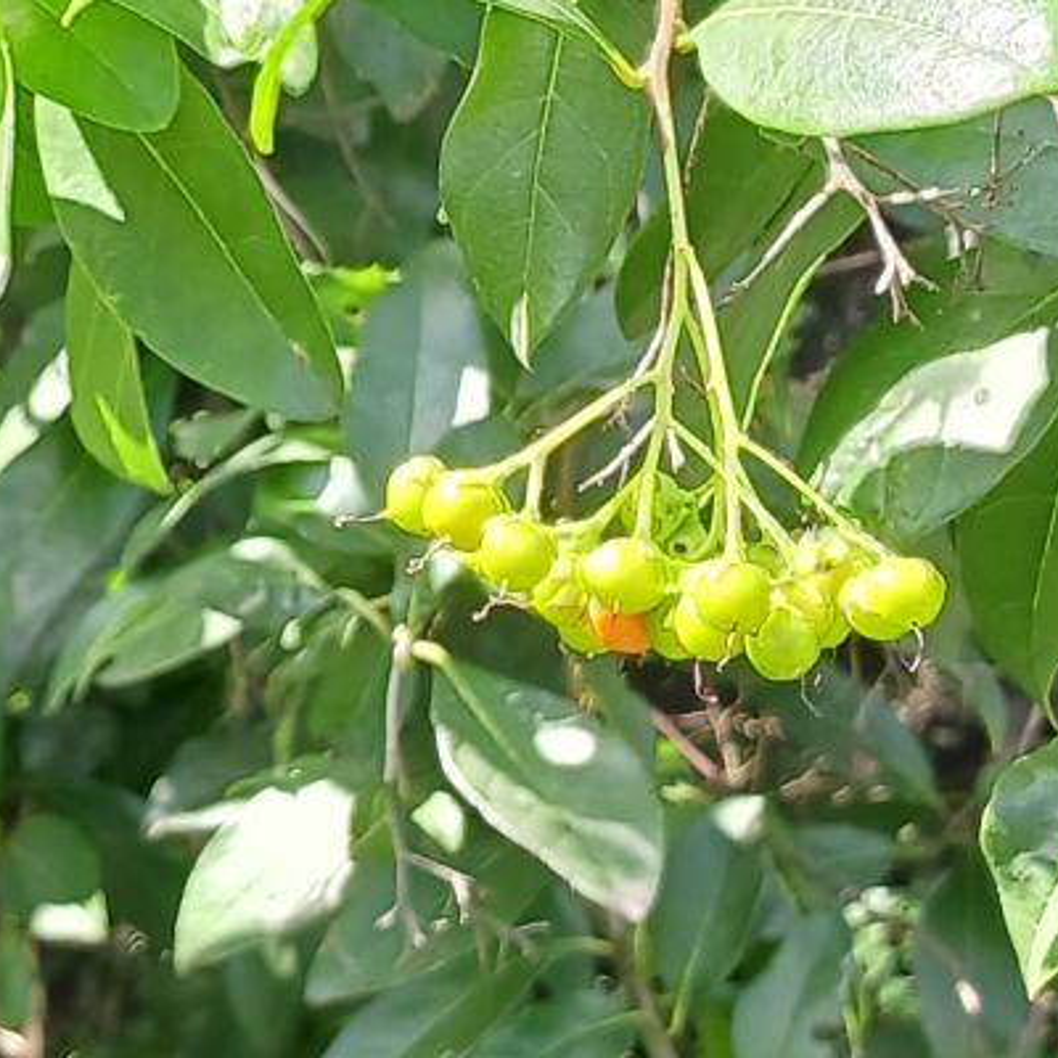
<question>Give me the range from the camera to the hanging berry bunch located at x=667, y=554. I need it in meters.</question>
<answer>0.472 meters.</answer>
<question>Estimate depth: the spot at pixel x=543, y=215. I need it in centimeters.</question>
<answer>47.9 centimeters.</answer>
